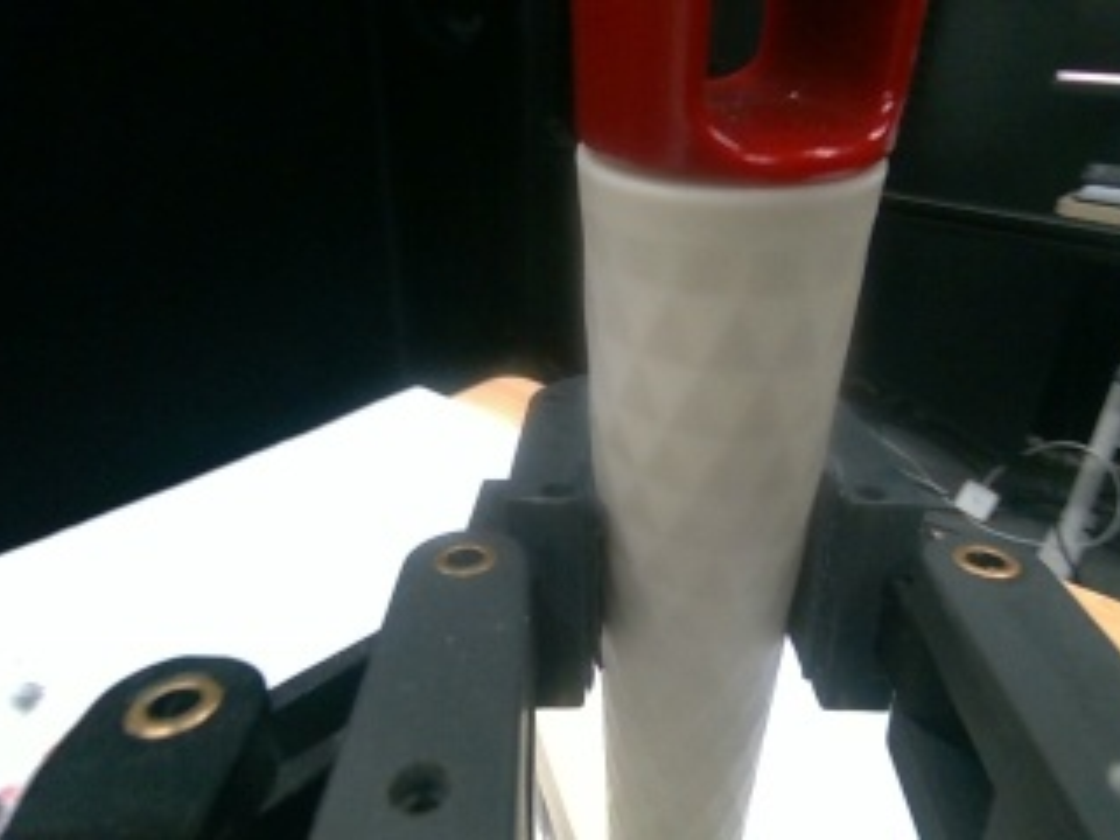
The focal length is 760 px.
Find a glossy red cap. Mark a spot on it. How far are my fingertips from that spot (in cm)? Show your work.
Where the fingertips would meet: pixel (678, 464), depth ≈ 11.2 cm
Glossy red cap: pixel (792, 120), depth ≈ 5.9 cm
Ahead = object depth − fingertip depth = 5.9 − 11.2 = -5.3 cm
Right of the fingertips ≈ 0.5 cm
Down from the fingertips ≈ -3.0 cm
Straight-line distance = √(ahead² + right² + down²) = √((-5.3)² + 0.5² + (-3.0)²) = 6.1 cm
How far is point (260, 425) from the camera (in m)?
1.126
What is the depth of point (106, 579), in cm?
39.1
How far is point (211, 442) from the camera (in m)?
1.065
